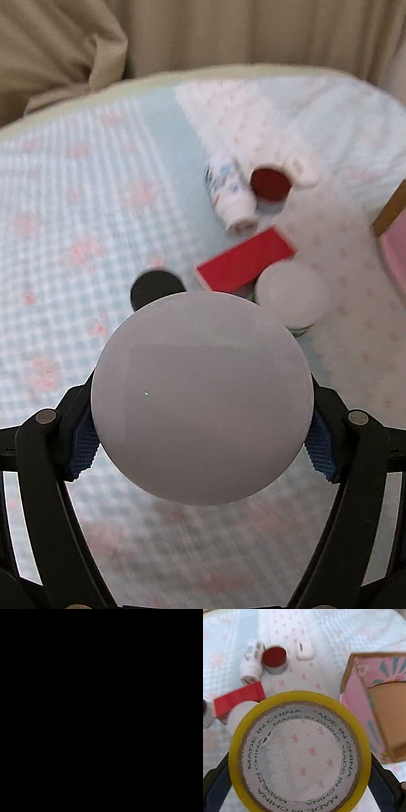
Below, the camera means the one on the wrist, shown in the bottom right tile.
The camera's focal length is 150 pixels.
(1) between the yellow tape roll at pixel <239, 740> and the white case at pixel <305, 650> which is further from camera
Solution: The white case.
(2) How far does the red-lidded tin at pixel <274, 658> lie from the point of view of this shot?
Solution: 309 mm.
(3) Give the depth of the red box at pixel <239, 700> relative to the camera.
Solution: 256 mm.
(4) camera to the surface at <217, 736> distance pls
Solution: 259 mm.
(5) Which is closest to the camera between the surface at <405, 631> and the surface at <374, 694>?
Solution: The surface at <374, 694>.
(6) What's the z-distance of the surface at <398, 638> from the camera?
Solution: 401 mm.
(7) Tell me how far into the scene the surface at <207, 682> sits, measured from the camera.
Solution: 314 mm.
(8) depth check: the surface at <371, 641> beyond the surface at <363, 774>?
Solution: Yes.
